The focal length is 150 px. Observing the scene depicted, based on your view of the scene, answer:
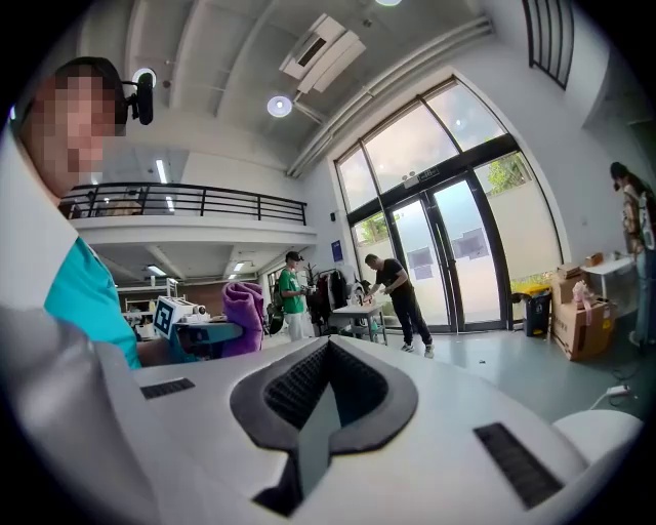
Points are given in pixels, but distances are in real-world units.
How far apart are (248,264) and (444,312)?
4.75 meters

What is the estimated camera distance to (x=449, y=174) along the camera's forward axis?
6.057 ft

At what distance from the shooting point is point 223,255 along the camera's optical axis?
388.3 cm

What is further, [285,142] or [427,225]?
[285,142]

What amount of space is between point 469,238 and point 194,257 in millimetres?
5979

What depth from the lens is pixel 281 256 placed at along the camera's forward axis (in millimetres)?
5035

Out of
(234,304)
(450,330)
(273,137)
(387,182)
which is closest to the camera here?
(234,304)

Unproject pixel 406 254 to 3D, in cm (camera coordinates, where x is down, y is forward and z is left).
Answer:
(-11.0, 250.6, -129.5)

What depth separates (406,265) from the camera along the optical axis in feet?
8.23

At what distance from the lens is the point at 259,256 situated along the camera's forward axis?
15.613 ft

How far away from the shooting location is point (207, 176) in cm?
255.8

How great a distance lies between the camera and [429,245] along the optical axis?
2.21 m

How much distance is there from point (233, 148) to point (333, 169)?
8.478ft

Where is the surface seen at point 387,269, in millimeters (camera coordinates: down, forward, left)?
(105, 1960, -747)

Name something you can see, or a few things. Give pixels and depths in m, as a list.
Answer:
- cloth (243, 314): 0.225 m

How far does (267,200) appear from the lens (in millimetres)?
3370

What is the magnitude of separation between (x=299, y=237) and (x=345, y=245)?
1.15 meters

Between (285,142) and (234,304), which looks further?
(285,142)
